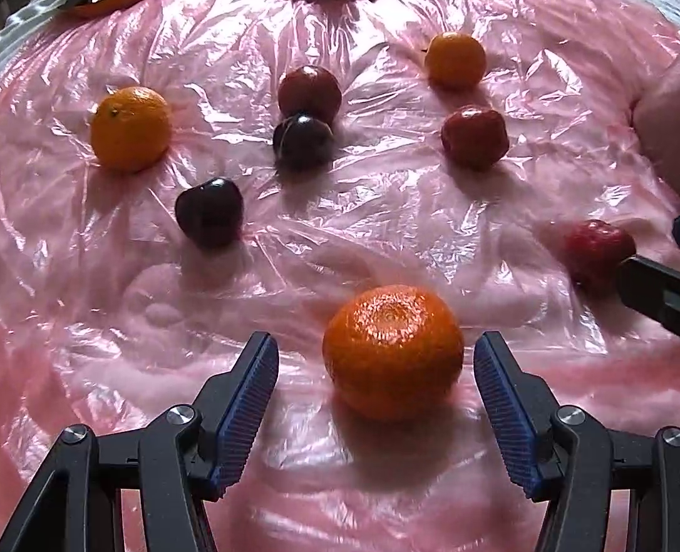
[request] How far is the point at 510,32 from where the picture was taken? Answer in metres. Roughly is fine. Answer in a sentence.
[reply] The camera is separated from the point at 510,32 by 0.22m.
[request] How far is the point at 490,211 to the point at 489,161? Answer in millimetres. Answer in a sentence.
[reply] The point at 490,211 and the point at 489,161 are 28mm apart.
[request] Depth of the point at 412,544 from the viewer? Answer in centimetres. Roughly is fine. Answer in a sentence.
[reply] From where the picture was taken, the point at 412,544 is about 9cm away.
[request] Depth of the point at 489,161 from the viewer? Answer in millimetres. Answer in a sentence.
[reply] The distance between the lens and the point at 489,161 is 166mm.
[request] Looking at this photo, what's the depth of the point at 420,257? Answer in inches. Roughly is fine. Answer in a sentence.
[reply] The z-distance from the camera to the point at 420,257 is 6in.
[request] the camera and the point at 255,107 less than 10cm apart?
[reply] no
